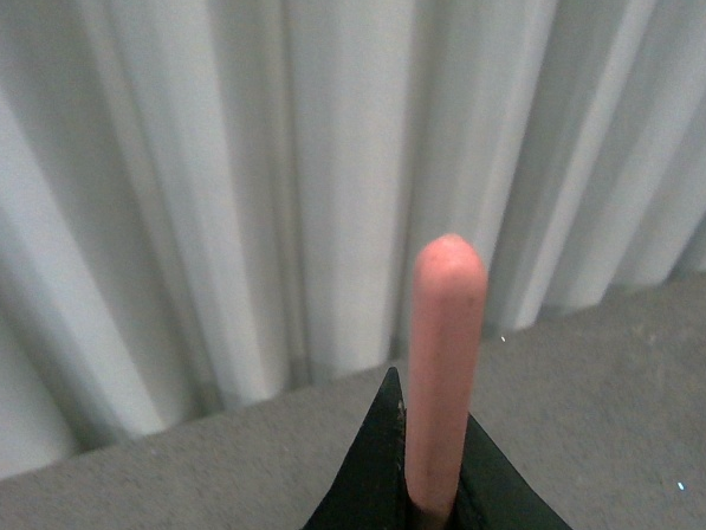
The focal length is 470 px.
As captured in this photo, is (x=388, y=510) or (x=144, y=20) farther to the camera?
(x=144, y=20)

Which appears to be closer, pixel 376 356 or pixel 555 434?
pixel 555 434

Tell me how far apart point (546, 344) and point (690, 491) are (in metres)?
0.202

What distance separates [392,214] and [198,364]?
27.7 cm

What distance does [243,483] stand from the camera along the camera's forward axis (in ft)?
1.458

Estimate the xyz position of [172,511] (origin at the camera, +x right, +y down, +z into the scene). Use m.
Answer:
(-0.165, 0.225, 0.423)

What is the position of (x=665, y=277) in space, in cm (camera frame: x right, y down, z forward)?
(45.7, 1.8, 67.6)

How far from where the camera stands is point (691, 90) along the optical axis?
46.4cm

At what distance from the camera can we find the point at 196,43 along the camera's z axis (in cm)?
29.4

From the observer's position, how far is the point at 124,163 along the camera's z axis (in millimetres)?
378

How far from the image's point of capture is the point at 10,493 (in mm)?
432

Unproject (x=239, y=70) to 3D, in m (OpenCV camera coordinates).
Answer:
(-0.077, -0.131, 0.321)

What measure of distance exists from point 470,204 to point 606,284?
0.285 meters

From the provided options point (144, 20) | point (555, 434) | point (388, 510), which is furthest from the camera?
point (555, 434)

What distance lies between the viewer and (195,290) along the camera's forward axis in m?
0.462

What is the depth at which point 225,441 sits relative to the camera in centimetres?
47.8

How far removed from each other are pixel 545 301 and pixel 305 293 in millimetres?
333

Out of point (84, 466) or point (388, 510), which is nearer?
point (388, 510)

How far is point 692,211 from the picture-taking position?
0.600m

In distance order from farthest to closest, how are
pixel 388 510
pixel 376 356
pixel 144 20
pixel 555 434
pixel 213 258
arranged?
pixel 376 356, pixel 555 434, pixel 213 258, pixel 144 20, pixel 388 510

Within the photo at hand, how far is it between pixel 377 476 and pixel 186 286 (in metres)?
0.434

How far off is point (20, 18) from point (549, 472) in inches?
21.54

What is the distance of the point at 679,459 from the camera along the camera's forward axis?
0.469 meters
